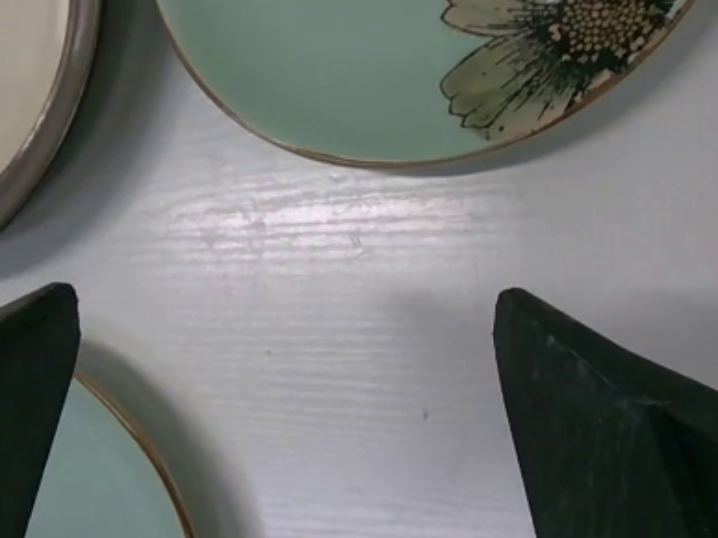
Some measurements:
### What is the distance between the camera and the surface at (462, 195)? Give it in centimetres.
Depth: 23.9 centimetres.

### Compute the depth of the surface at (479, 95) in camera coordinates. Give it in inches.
I'd say 8.8 inches.

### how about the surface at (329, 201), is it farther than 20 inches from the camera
No

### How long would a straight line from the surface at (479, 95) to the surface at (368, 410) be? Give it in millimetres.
I'd say 110 millimetres.

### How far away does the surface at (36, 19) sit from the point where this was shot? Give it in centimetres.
The camera is 28.1 centimetres from the surface at (36, 19).

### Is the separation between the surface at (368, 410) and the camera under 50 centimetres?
Yes

